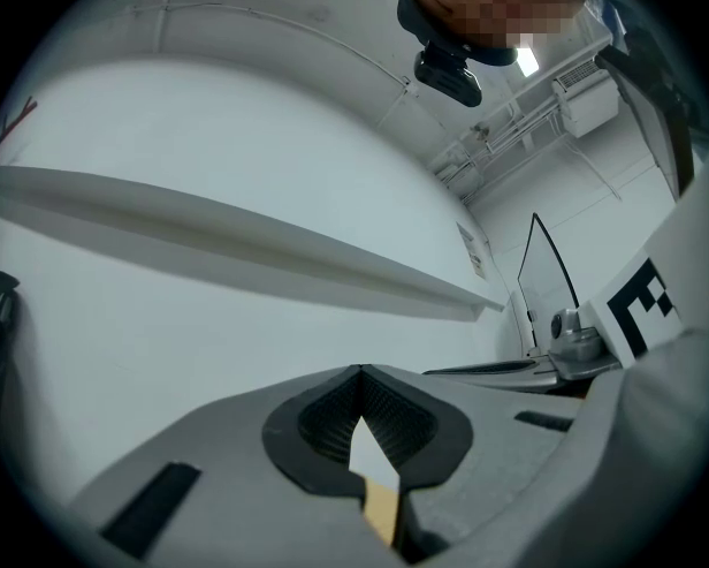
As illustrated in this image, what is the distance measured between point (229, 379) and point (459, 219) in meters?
2.12

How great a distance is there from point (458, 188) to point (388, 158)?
1531mm

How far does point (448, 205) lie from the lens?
1.56m

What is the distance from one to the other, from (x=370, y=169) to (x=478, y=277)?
1167 millimetres

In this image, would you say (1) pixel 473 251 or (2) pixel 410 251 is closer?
(2) pixel 410 251

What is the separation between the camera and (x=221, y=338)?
1.281ft

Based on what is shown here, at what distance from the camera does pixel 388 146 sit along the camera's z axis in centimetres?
127.1

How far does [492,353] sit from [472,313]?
1.272 ft

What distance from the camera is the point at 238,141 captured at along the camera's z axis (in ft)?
1.44

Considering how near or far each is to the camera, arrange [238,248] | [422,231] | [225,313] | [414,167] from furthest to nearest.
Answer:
[414,167], [422,231], [238,248], [225,313]

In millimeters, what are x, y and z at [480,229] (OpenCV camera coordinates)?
(1766, -757, 2059)

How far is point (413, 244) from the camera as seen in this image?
787 mm

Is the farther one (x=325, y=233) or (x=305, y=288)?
(x=305, y=288)

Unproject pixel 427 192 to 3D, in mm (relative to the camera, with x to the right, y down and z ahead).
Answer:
(617, -770, 1303)

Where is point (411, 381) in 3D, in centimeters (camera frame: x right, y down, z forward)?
(2.8, 4.8, 7.6)

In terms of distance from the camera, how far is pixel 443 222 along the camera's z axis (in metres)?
1.22

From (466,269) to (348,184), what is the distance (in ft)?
3.31

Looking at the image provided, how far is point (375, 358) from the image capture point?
0.64 m

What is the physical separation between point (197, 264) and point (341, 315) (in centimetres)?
49.7

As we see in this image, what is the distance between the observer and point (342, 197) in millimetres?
618

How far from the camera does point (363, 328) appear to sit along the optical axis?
0.66 m

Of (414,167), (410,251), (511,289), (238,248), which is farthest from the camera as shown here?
(511,289)

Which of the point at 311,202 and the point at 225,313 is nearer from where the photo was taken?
the point at 225,313
